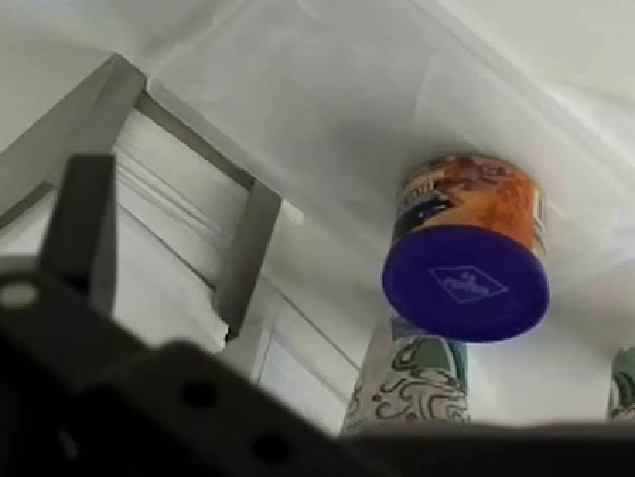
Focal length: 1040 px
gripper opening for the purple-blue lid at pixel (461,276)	9 cm
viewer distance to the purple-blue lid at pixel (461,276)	55 cm
